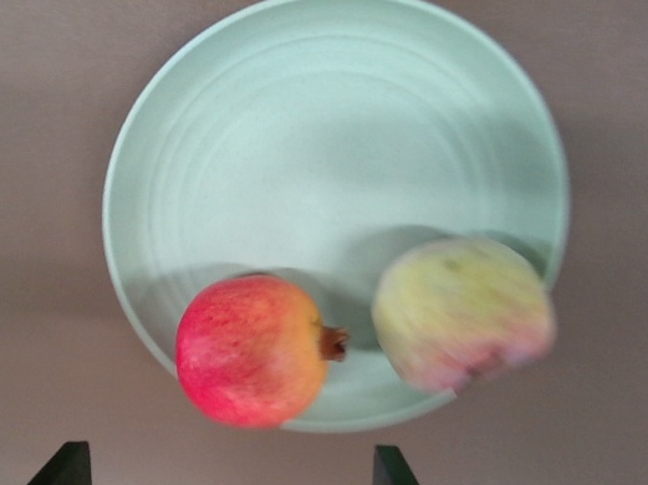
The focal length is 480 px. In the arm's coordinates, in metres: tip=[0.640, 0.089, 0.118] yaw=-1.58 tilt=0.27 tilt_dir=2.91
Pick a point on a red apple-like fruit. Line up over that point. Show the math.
Red apple-like fruit: pixel (249, 366)
Spot straight below the gripper: (250, 363)
Gap right in the image ~ 0.000 m
Gap up in the image ~ -0.002 m
Image right, in the arm's axes = (cos(yaw), sin(yaw)) = (cos(-1.58), sin(-1.58)) = (-0.009, -1.000)
Image up, in the arm's axes = (-sin(yaw), cos(yaw)) = (1.000, -0.009)
Move = gap right * image right + gap up * image up = 0.000 * (-0.009, -1.000) + (-0.002) * (1.000, -0.009) = (-0.002, 0.000) m
Goal = tip + move = (0.640, 0.089) + (-0.002, 0.000) = (0.638, 0.089) m
Length of the move = sqrt((-0.002)**2 + 0.000**2) = 0.002 m
Already lined up (within 0.02 m)? 0.002 < 0.02, so yes
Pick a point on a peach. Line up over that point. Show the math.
Peach: pixel (464, 315)
Spot straight below the gripper: (250, 363)
Gap right in the image ~ 0.092 m
Gap up in the image ~ 0.025 m
Image right, in the arm's axes = (cos(yaw), sin(yaw)) = (cos(-1.58), sin(-1.58)) = (-0.009, -1.000)
Image up, in the arm's axes = (-sin(yaw), cos(yaw)) = (1.000, -0.009)
Move = gap right * image right + gap up * image up = 0.092 * (-0.009, -1.000) + 0.025 * (1.000, -0.009) = (0.024, -0.092) m
Goal = tip + move = (0.640, 0.089) + (0.024, -0.092) = (0.664, -0.003) m
Length of the move = sqrt(0.024**2 + (-0.092)**2) = 0.095 m
Already lined up (within 0.02 m)? 0.095 >= 0.02, so no
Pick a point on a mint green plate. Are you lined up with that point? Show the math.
Mint green plate: pixel (333, 129)
Spot straight below the gripper: (250, 363)
Gap right in the image ~ 0.038 m
Gap up in the image ~ 0.096 m
Image right, in the arm's axes = (cos(yaw), sin(yaw)) = (cos(-1.58), sin(-1.58)) = (-0.009, -1.000)
Image up, in the arm's axes = (-sin(yaw), cos(yaw)) = (1.000, -0.009)
Move = gap right * image right + gap up * image up = 0.038 * (-0.009, -1.000) + 0.096 * (1.000, -0.009) = (0.096, -0.039) m
Goal = tip + move = (0.640, 0.089) + (0.096, -0.039) = (0.736, 0.050) m
Length of the move = sqrt(0.096**2 + (-0.039)**2) = 0.104 m
Lined up (within 0.02 m)? 0.104 >= 0.02, so no
